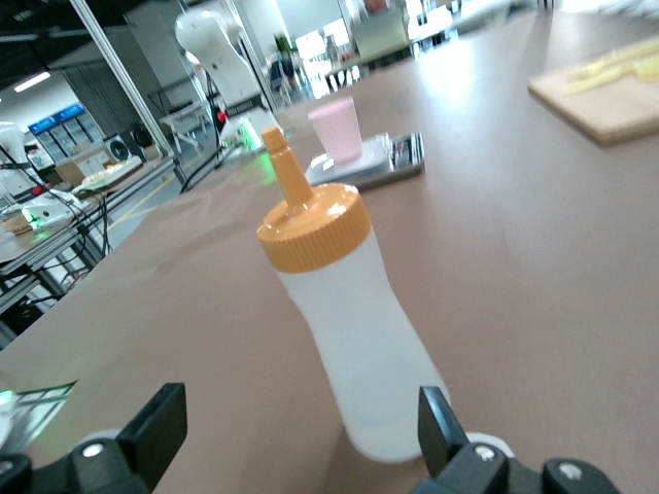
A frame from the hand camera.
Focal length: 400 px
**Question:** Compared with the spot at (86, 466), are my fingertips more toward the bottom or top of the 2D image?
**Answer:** top

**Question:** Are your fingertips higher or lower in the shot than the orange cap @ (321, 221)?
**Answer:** lower

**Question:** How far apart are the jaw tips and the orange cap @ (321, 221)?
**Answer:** about 72 mm

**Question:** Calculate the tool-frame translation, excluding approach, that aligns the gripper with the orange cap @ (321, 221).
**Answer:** right: 7 mm / up: 70 mm

